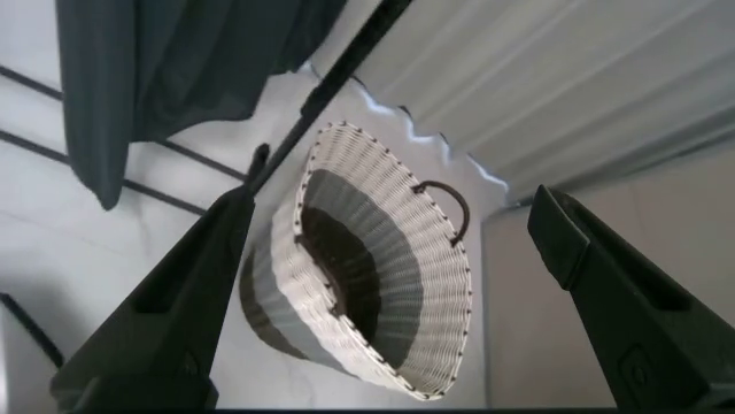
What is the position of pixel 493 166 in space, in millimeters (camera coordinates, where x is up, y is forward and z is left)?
(172, 1638, -576)

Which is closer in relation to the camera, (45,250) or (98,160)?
(98,160)

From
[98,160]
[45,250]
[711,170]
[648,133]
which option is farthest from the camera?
[648,133]

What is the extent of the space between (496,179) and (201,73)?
1.420 metres

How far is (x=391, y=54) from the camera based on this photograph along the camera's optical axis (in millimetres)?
1265

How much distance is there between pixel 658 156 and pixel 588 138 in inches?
9.07

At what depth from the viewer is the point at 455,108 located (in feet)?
4.584

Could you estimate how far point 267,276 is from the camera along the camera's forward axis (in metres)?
0.735

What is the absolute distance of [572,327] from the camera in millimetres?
1157

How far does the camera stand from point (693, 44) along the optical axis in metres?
1.023

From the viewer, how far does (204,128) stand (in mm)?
1043

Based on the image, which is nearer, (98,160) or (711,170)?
(98,160)

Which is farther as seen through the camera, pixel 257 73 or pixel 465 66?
pixel 465 66

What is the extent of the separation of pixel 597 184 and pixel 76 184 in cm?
157.2

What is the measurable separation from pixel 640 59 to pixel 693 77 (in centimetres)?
17.9

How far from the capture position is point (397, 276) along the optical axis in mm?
921

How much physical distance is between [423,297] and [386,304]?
0.418 ft

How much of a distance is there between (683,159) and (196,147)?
1.437 meters

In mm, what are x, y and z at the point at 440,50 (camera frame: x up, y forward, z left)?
(506, 1207, -252)

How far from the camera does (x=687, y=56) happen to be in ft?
3.466

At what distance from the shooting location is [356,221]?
0.946 m

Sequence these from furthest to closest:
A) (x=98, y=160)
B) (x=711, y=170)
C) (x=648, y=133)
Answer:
(x=648, y=133), (x=711, y=170), (x=98, y=160)

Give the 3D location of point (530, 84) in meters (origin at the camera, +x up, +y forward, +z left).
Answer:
(0.407, 1.243, -0.564)
